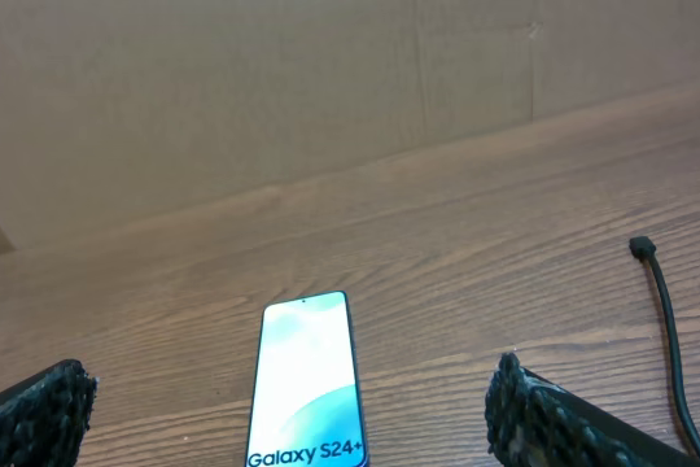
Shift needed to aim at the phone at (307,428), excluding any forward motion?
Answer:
0.3 inches right and 6.0 inches down.
